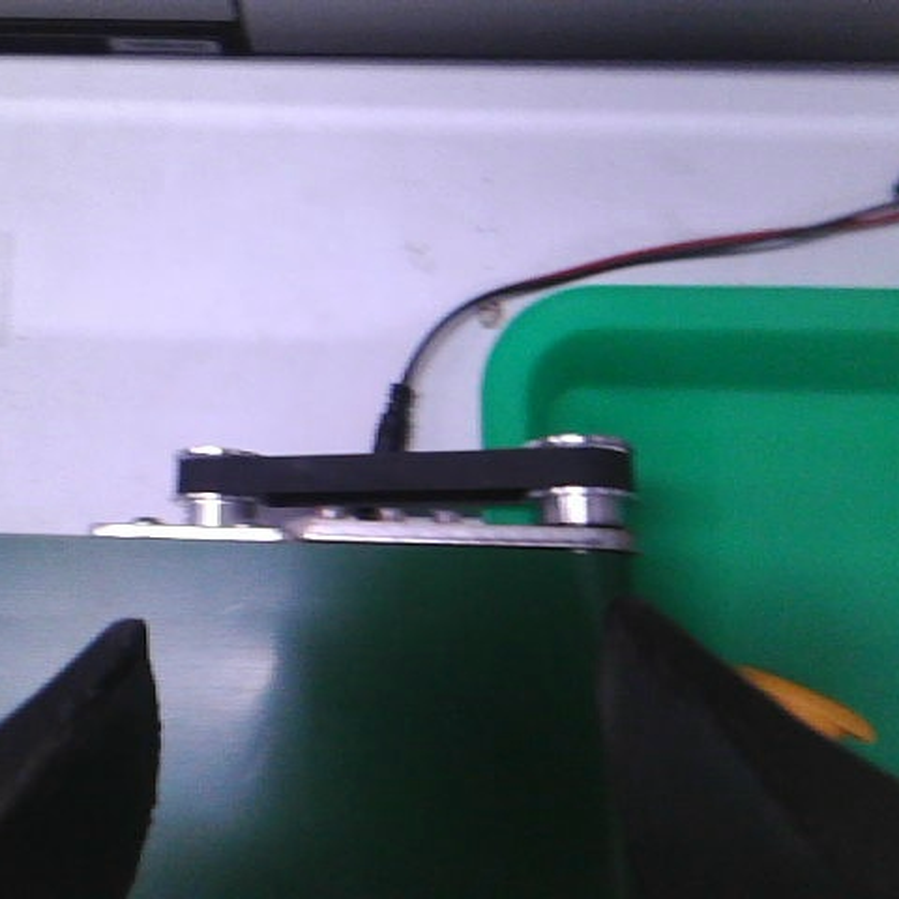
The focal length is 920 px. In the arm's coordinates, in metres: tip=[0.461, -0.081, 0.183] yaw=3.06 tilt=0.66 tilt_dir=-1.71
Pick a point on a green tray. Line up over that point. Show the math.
Green tray: pixel (796, 420)
Going straight down, the gripper lands at: (374, 697)
Offset right in the picture ≈ 0.135 m
Offset up in the picture ≈ 0.082 m
Picture right, in the arm's axes = (cos(yaw), sin(yaw)) = (cos(3.06), sin(3.06)) = (-0.997, 0.082)
Picture up, in the arm's axes = (-sin(yaw), cos(yaw)) = (-0.082, -0.997)
Move = offset right × picture right + offset up × picture up = 0.135 × (-0.997, 0.082) + 0.082 × (-0.082, -0.997) = (-0.141, -0.071) m
New position = tip + move = (0.461, -0.081) + (-0.141, -0.071) = (0.320, -0.152) m
Distance to move = √((-0.141)² + (-0.071)²) = 0.158 m
Lined up to begin with (within 0.02 m)? 0.158 ≥ 0.02, so no
